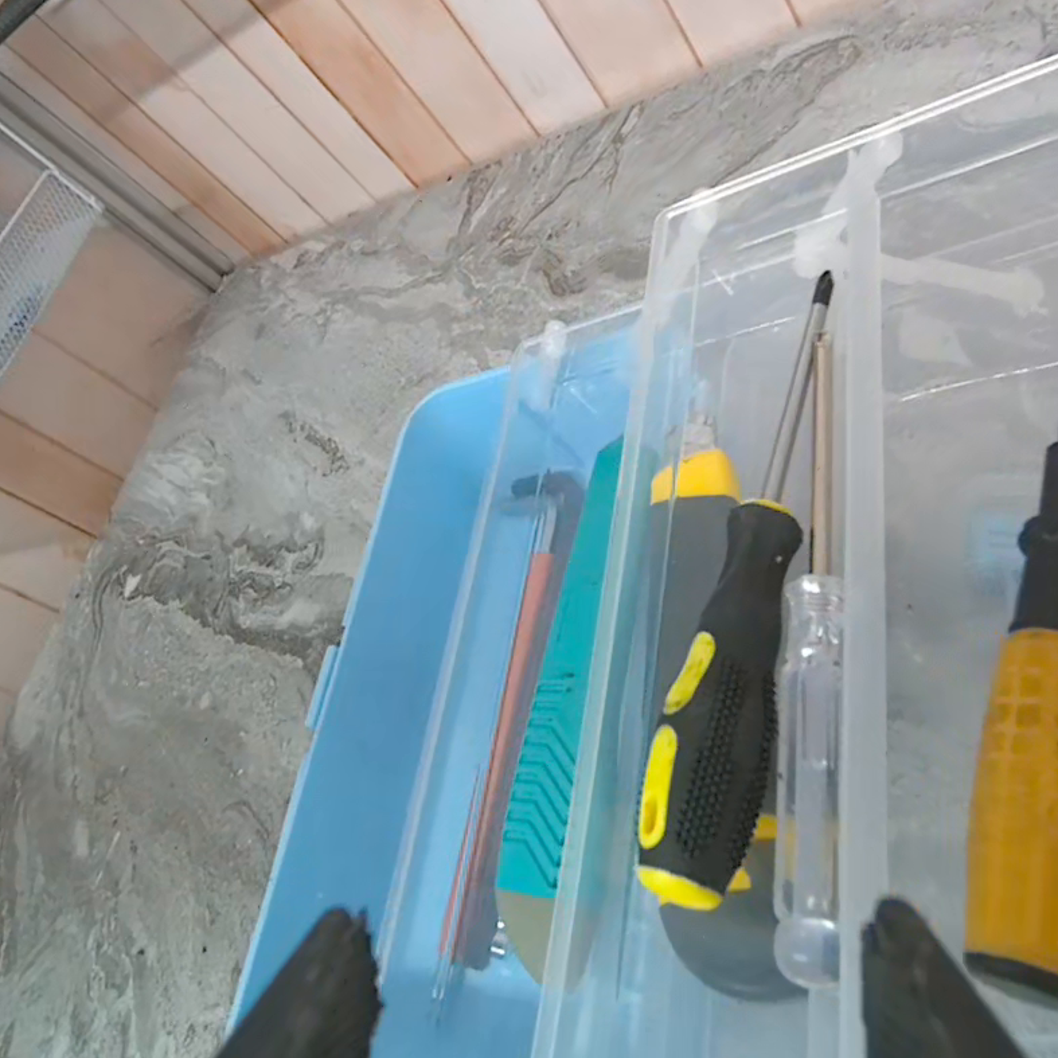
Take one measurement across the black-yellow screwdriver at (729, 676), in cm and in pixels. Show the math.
True span ≈ 15.7 cm
Opposite edges: (676, 904), (825, 272)
Span in pixels = √((825 - 676)² + (904 - 272)²) = 649 px
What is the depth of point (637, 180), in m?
0.539
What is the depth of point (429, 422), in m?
0.425
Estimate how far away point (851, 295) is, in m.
0.248
